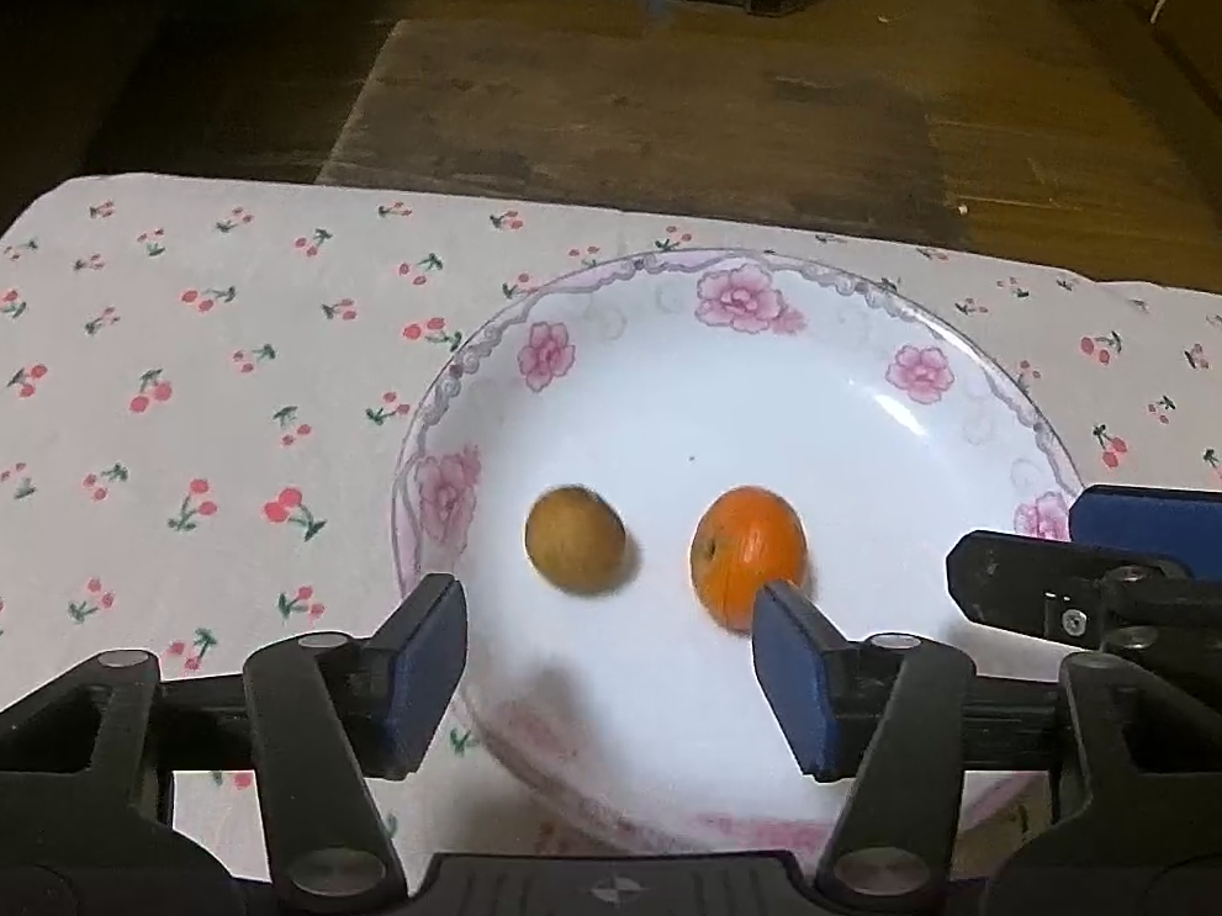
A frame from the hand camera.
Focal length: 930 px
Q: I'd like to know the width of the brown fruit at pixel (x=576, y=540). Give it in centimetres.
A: 2.6 cm
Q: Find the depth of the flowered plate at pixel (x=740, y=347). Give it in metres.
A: 0.289 m
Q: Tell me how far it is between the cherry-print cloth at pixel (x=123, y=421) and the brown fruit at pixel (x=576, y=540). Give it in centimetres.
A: 15.0 cm
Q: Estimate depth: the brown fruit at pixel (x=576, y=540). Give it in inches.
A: 9.0 in
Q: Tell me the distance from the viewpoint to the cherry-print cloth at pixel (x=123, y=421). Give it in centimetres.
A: 26.0 cm
